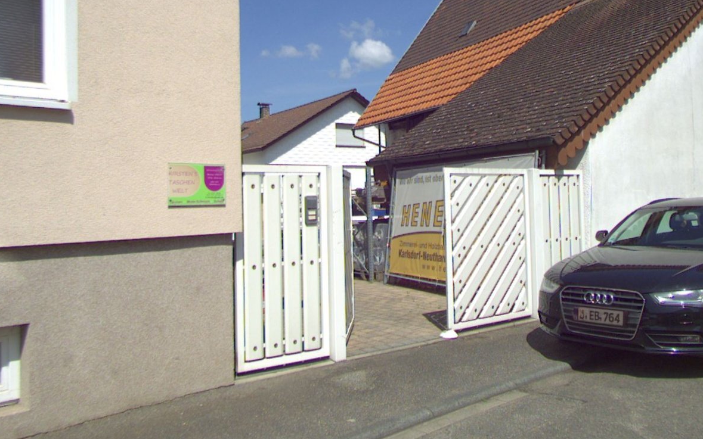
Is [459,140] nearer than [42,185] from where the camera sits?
No

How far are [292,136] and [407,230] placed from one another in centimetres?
2138

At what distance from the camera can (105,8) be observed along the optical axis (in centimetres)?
422

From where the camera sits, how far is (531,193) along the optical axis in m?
7.18

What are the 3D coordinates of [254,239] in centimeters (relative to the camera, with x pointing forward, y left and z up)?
(521, 84, -16)

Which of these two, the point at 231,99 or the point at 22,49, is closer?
the point at 22,49

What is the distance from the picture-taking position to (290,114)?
3508cm

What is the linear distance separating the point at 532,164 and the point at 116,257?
205 inches

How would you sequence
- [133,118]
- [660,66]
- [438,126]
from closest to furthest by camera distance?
[133,118], [660,66], [438,126]

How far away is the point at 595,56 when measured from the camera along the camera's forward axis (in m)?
9.48

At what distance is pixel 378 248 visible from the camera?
10887mm

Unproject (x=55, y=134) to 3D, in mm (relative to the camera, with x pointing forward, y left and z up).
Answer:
(4019, 2014, 558)

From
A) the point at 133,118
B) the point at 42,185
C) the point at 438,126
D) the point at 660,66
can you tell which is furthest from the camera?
the point at 438,126

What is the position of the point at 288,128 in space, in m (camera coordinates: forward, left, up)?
(29.93, 3.16, 4.48)

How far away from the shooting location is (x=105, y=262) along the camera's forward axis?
14.1 ft

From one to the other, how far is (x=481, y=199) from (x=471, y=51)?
12.3m

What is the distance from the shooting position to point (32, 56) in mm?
4270

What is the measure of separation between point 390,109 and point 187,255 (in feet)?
52.4

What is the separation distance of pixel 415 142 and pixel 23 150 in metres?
7.42

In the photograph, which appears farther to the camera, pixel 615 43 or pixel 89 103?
pixel 615 43

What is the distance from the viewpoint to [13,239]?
12.8ft

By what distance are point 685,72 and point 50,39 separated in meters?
9.08

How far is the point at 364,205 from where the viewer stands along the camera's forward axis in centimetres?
1103
